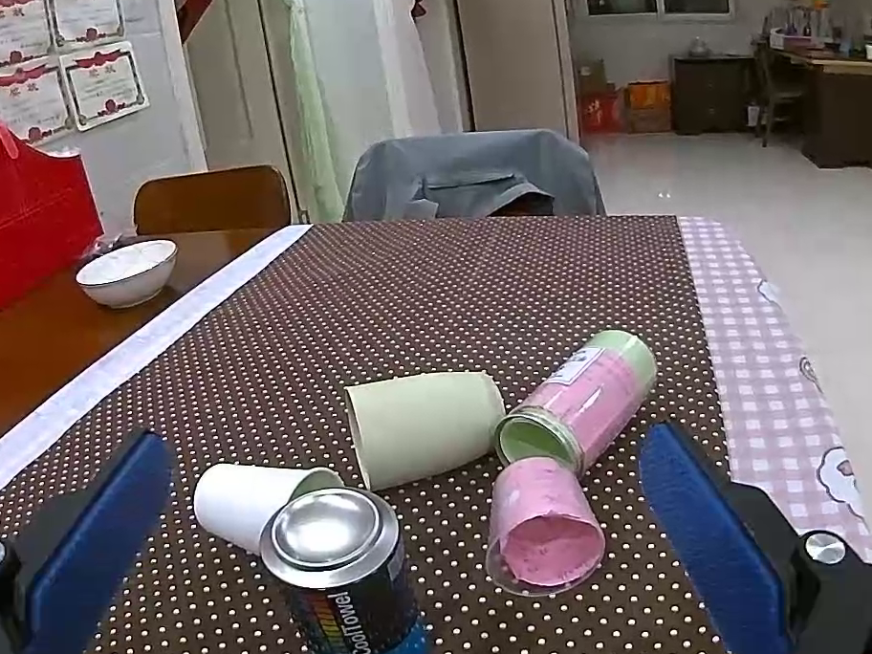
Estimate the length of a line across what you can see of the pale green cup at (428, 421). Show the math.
Actual size ≈ 7.4 cm
Endpoints: (419, 374), (438, 474)
Apparent size = √((438 - 419)² + (474 - 374)²) = 102 px
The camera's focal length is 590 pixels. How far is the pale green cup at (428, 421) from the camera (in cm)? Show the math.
Distance = focal length × actual size / apparent size = 590 × 7.4 / 102 = 42.8 cm
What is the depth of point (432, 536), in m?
0.367
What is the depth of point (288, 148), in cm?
267.5
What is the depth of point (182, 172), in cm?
175.6
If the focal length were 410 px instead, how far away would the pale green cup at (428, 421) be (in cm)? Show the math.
Distance = focal length × actual size / apparent size = 410 × 7.4 / 102 = 29.7 cm
